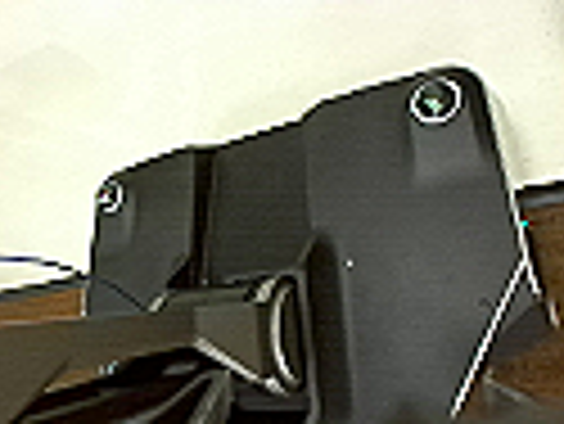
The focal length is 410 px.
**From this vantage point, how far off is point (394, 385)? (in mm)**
roughly 411 mm

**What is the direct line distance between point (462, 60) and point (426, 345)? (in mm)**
roughly 500 mm

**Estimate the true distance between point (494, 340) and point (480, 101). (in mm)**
roughly 255 mm

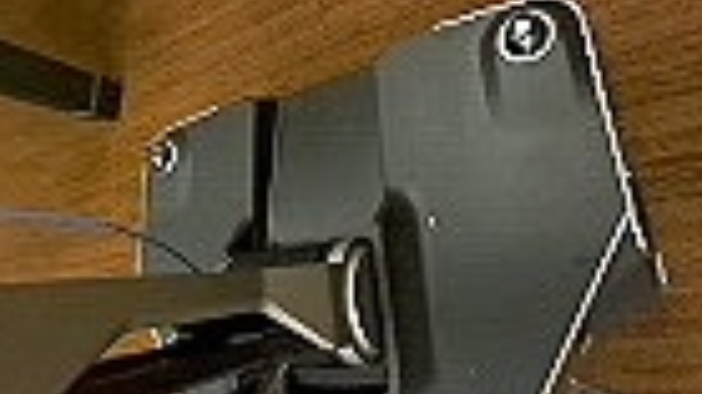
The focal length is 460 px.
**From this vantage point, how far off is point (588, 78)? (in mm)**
roughly 431 mm

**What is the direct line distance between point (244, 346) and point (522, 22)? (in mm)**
roughly 406 mm

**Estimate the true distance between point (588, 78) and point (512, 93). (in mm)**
roughly 70 mm

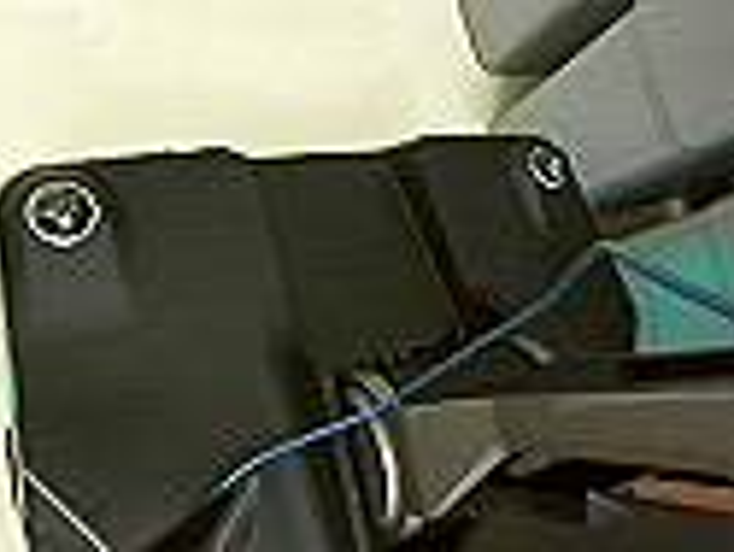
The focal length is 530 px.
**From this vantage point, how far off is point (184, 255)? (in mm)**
roughly 452 mm

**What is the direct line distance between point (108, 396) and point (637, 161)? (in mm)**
roughly 738 mm

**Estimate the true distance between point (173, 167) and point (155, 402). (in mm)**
roughly 208 mm

